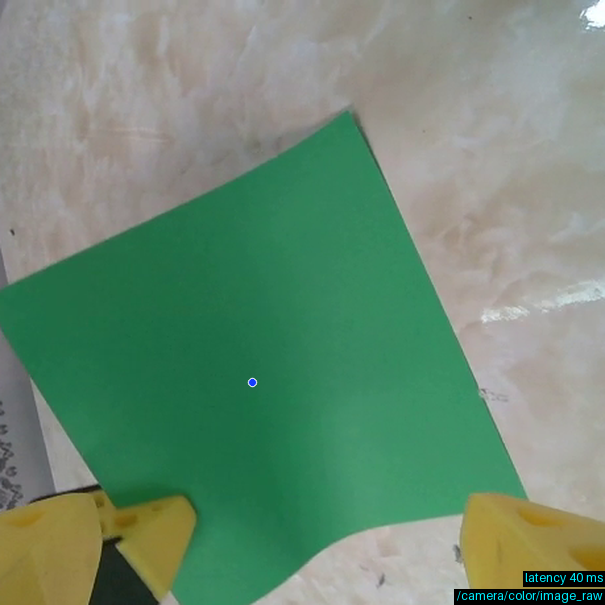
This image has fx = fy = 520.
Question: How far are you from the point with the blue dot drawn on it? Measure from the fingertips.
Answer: 0.148 m

